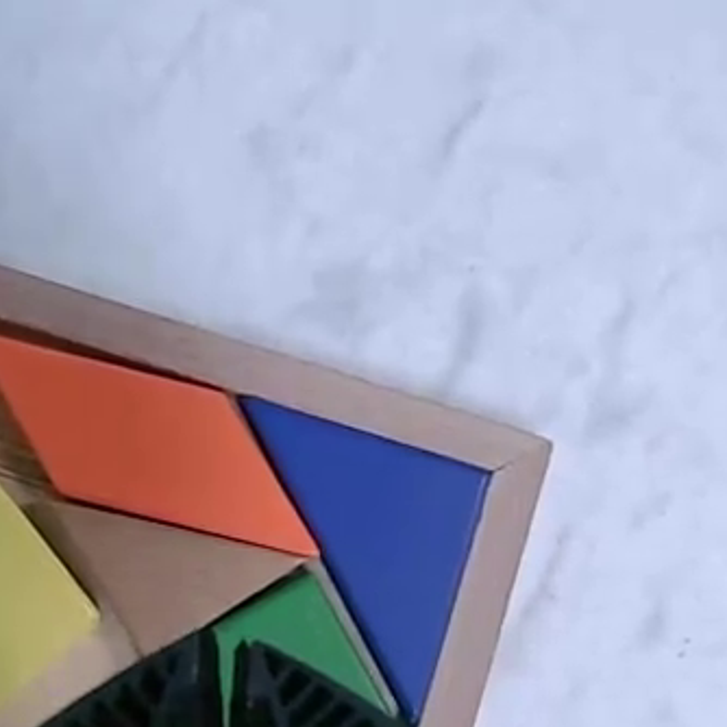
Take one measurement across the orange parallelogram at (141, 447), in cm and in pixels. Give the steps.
Physical size ≈ 2.6 cm
Opposite edges: (125, 511), (160, 374)
Size in the image = √((160 - 125)² + (511 - 374)²) = 141 px
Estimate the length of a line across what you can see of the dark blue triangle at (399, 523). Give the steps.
Physical size ≈ 3.5 cm
Opposite edges: (324, 563), (490, 476)
Size in the image = √((490 - 324)² + (563 - 476)²) = 187 px
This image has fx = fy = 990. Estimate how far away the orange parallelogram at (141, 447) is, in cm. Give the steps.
Distance from the camera = focal length · physical size / size in the image = 990 · 2.6 / 141 = 18.3 cm
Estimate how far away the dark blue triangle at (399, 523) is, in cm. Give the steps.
Distance from the camera = focal length · physical size / size in the image = 990 · 3.5 / 187 = 18.5 cm
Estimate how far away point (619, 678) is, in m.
0.19
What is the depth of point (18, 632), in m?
0.18
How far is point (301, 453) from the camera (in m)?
0.18
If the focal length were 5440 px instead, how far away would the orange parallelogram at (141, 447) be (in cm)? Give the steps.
Distance from the camera = focal length · physical size / size in the image = 5440 · 2.6 / 141 = 100.3 cm
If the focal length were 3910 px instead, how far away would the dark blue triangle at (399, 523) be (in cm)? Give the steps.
Distance from the camera = focal length · physical size / size in the image = 3910 · 3.5 / 187 = 73.2 cm
